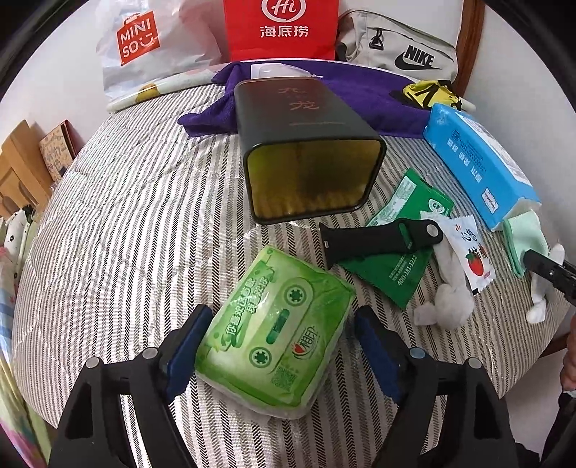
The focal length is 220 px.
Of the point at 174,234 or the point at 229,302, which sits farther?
the point at 174,234

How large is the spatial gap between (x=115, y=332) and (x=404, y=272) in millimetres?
194

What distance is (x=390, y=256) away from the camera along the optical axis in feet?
0.441

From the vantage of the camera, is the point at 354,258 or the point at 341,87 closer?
the point at 354,258

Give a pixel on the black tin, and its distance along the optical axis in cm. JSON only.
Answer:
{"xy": [309, 158], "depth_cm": 10.7}

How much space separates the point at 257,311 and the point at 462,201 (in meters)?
0.217

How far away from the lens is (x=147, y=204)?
16.0 centimetres

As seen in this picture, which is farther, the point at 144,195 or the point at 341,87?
the point at 341,87

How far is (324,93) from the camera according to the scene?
0.131 metres

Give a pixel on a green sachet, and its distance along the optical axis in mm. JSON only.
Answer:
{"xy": [400, 259], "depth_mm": 133}

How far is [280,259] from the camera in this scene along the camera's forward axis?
105 millimetres

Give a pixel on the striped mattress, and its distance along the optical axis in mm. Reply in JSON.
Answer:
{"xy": [126, 215], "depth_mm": 153}

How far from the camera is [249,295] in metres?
0.098

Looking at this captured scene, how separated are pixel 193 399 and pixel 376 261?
137mm

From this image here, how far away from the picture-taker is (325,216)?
0.151 meters

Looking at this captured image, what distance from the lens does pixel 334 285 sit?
0.102 metres

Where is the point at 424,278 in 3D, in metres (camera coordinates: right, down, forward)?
(0.095, 0.020, 0.128)

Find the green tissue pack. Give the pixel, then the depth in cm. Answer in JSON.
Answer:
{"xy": [275, 332], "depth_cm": 9.0}

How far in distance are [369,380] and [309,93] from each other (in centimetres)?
18.7

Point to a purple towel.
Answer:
(360,97)

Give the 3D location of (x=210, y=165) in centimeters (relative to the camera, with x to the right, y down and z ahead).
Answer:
(-6.7, -7.7, 18.2)

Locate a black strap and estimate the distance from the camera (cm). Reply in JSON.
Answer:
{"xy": [381, 239], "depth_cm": 13.9}

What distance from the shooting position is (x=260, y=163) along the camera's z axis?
103 mm
